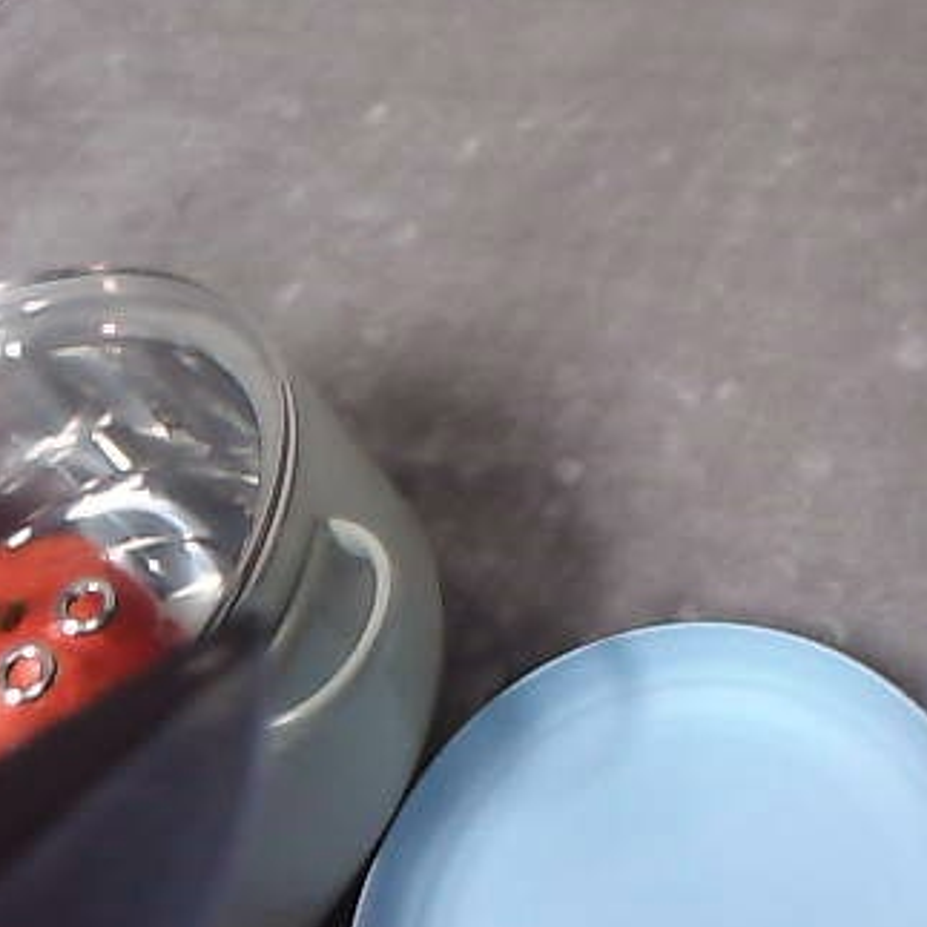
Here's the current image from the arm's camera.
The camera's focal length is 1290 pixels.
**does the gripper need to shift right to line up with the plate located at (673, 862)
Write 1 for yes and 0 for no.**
1

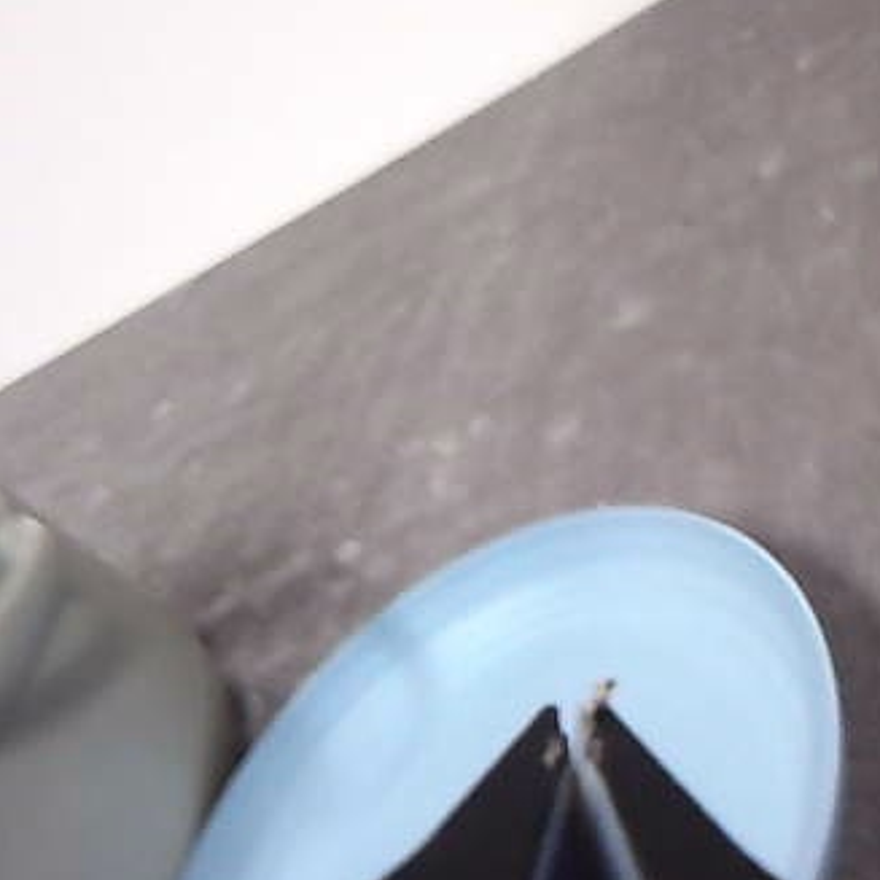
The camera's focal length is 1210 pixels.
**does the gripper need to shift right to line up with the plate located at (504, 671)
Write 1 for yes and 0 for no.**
0

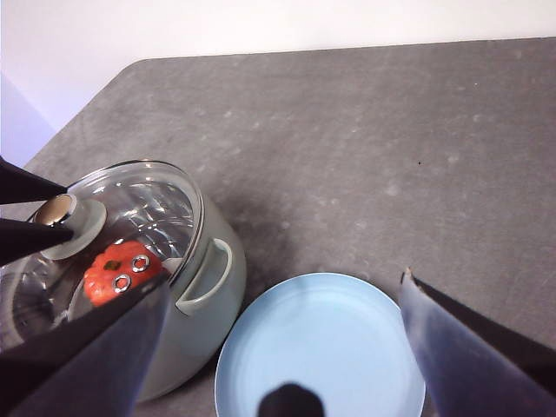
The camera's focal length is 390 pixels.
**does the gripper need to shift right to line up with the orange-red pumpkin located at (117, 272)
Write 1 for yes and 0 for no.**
0

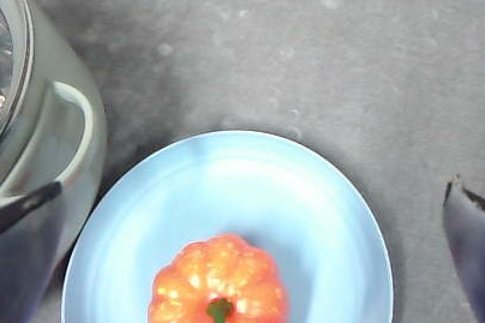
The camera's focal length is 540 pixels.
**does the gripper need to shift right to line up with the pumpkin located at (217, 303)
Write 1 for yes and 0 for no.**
0

